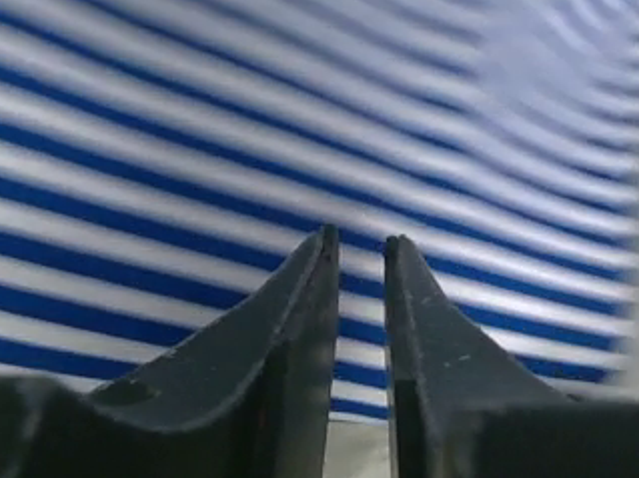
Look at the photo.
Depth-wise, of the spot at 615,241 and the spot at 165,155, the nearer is the spot at 165,155.
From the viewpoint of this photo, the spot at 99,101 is 0.183 m away.
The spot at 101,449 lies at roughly 0.045 m from the camera.
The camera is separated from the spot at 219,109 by 0.199 m.
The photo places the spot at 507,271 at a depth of 0.270 m.
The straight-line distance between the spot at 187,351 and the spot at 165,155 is 0.110 m.
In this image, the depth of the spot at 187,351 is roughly 0.093 m.
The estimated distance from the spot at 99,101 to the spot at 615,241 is 0.210 m.
